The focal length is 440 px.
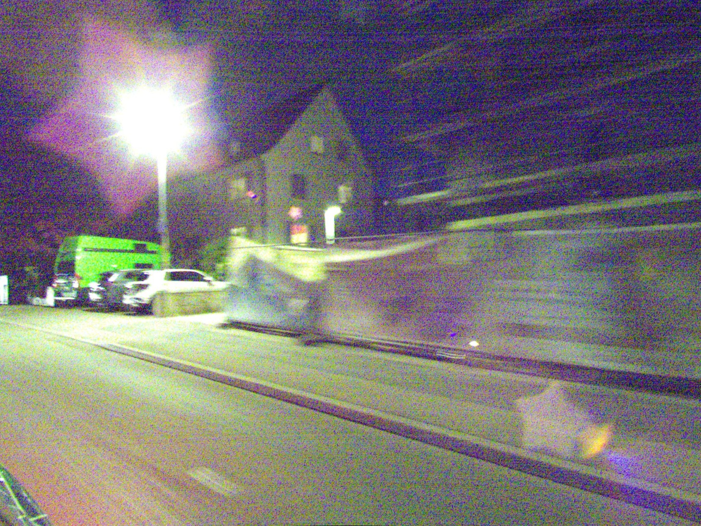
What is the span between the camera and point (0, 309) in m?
21.1

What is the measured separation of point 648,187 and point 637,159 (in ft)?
3.34

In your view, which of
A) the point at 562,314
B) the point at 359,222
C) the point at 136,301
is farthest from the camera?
the point at 359,222

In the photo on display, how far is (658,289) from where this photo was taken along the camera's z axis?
16.4ft

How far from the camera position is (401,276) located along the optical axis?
7301 millimetres

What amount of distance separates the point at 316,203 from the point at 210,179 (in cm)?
692

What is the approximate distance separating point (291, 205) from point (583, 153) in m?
16.7

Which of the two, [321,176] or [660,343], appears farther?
[321,176]

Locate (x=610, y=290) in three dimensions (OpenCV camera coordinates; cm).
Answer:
(315, 33, 531)

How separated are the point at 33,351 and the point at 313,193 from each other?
18.5m

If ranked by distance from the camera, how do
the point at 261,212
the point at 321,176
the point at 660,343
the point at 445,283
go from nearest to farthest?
1. the point at 660,343
2. the point at 445,283
3. the point at 261,212
4. the point at 321,176

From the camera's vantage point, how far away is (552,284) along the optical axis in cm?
581

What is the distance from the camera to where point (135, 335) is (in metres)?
10.4

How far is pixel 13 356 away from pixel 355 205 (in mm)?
22106

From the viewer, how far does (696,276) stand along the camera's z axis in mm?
4840

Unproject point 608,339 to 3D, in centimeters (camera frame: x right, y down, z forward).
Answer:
(319, 91, 541)

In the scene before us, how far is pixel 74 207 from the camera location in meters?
21.5

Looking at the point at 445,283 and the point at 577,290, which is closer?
the point at 577,290

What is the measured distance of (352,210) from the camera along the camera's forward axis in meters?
28.4

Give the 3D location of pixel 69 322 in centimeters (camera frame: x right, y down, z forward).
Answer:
(-902, 187, 1399)

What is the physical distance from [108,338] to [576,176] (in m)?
11.6

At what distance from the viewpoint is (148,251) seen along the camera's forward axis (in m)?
21.6

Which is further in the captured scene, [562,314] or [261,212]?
[261,212]
